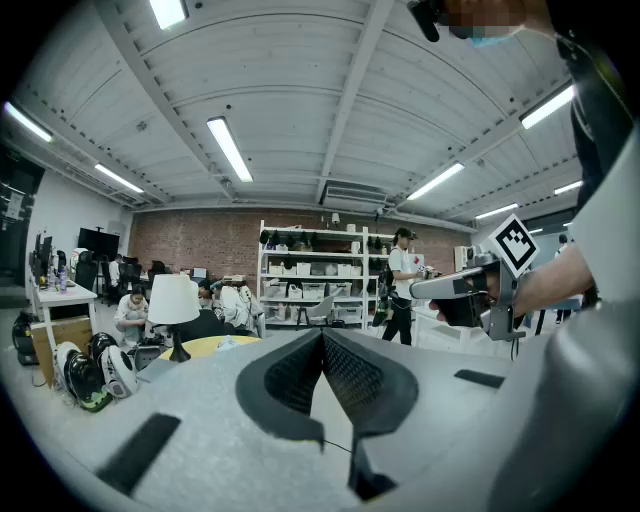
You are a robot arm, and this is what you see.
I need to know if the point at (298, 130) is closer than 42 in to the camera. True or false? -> False
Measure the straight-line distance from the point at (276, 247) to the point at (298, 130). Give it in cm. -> Looks like 203.2 cm.
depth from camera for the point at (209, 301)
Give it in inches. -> I'd say 108.8 in.
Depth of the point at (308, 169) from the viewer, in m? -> It's roughly 2.554 m from the lens.
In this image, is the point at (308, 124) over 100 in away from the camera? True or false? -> False
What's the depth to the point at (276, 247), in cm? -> That's 289.0 cm.
